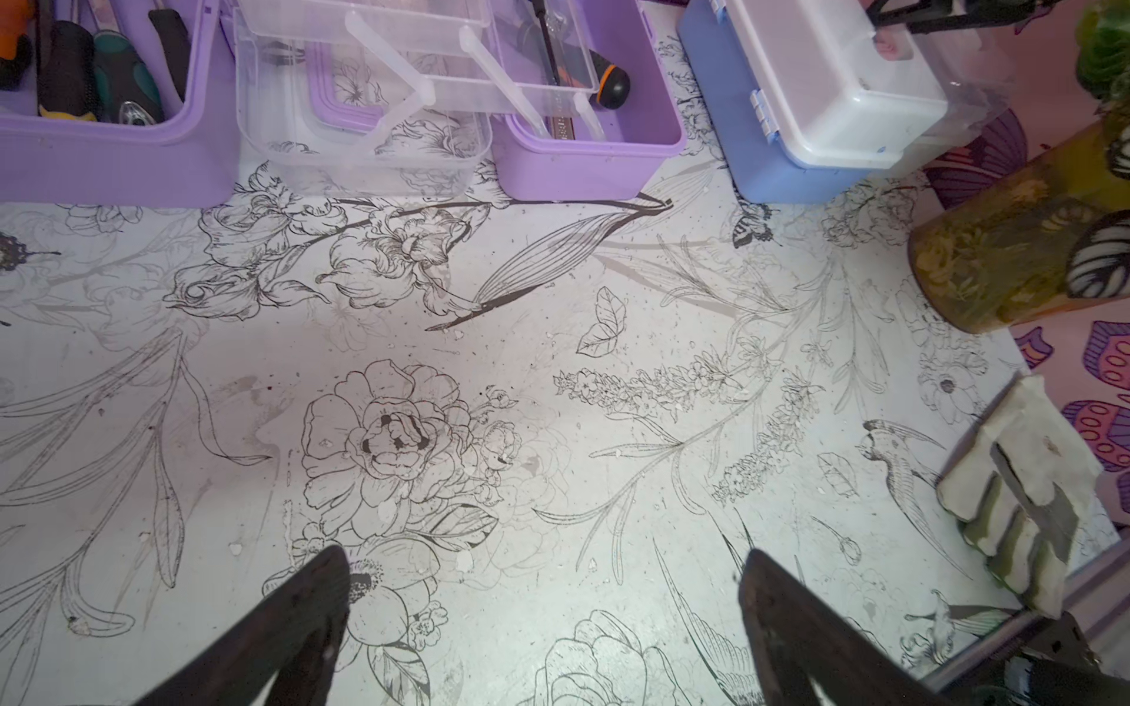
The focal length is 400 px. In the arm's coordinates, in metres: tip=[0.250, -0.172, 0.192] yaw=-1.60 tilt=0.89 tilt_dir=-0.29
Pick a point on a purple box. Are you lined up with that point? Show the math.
Purple box: pixel (166, 165)
Where the gripper would land, going straight down: (462, 536)
Error right in the picture ≈ -0.191 m
Error up in the picture ≈ 0.192 m
Picture right, in the arm's axes = (cos(yaw), sin(yaw)) = (cos(-1.60), sin(-1.60)) = (-0.029, -1.000)
Picture up, in the arm's axes = (-sin(yaw), cos(yaw)) = (1.000, -0.029)
Move = error right × picture right + error up × picture up = -0.191 × (-0.029, -1.000) + 0.192 × (1.000, -0.029) = (0.198, 0.185) m
New position = tip + move = (0.250, -0.172) + (0.198, 0.185) = (0.448, 0.013) m
Distance to move = √(0.198² + 0.185²) = 0.271 m
Lined up (within 0.02 m)? 0.271 ≥ 0.02, so no
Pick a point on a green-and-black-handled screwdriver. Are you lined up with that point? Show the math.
Green-and-black-handled screwdriver: pixel (127, 86)
Where the gripper would land, going straight down: (462, 536)
Error right in the picture ≈ -0.242 m
Error up in the picture ≈ 0.261 m
Picture right, in the arm's axes = (cos(yaw), sin(yaw)) = (cos(-1.60), sin(-1.60)) = (-0.029, -1.000)
Picture up, in the arm's axes = (-sin(yaw), cos(yaw)) = (1.000, -0.029)
Move = error right × picture right + error up × picture up = -0.242 × (-0.029, -1.000) + 0.261 × (1.000, -0.029) = (0.268, 0.234) m
New position = tip + move = (0.250, -0.172) + (0.268, 0.234) = (0.518, 0.062) m
Distance to move = √(0.268² + 0.234²) = 0.356 m
Lined up (within 0.02 m)? 0.356 ≥ 0.02, so no
